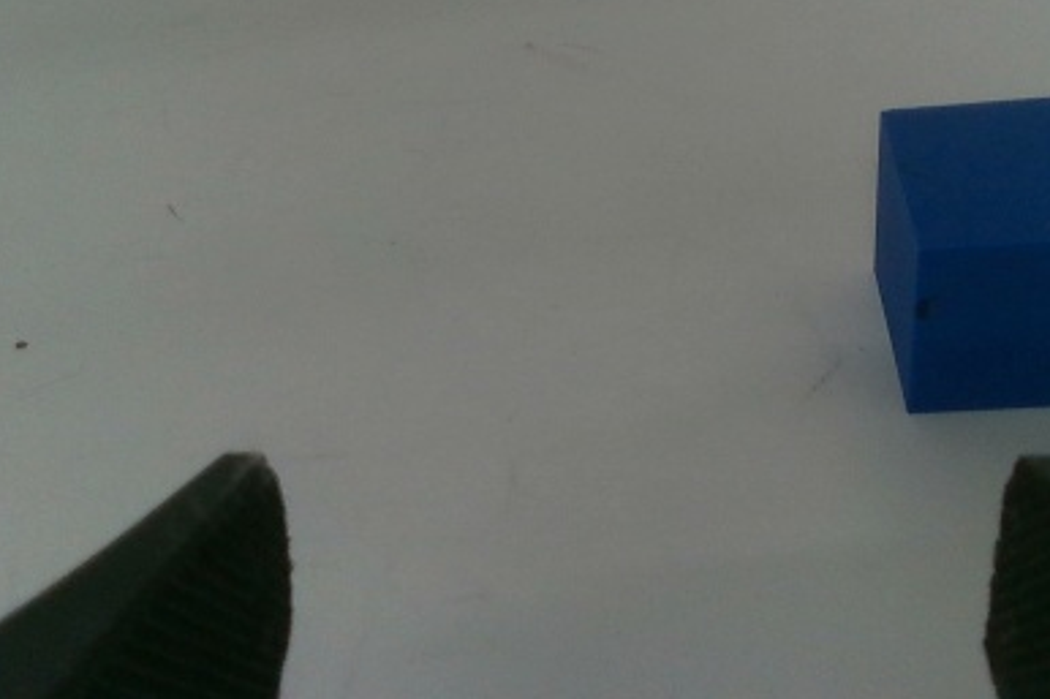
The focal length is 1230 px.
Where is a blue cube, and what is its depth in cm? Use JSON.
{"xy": [1021, 240], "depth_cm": 25.1}
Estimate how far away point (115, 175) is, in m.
0.398
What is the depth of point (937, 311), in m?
0.263
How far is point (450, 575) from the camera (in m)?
0.263
